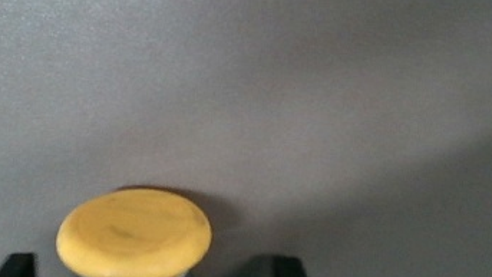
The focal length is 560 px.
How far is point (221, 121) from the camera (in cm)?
15.0
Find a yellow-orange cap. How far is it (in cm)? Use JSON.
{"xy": [132, 238], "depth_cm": 13.9}
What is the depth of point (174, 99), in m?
0.15
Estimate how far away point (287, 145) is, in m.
0.15
